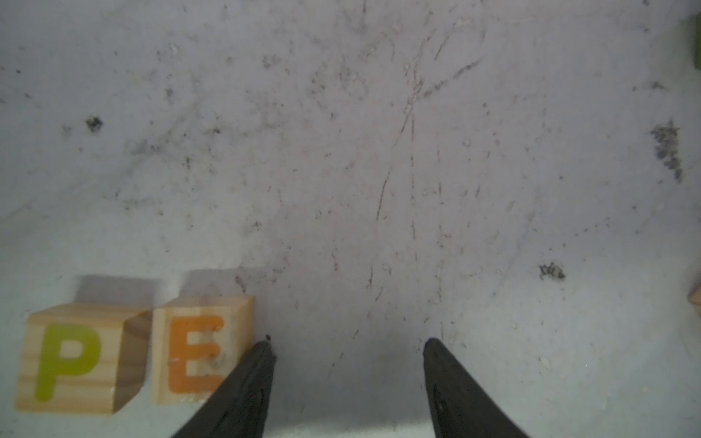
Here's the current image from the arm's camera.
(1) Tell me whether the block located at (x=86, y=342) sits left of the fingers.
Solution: yes
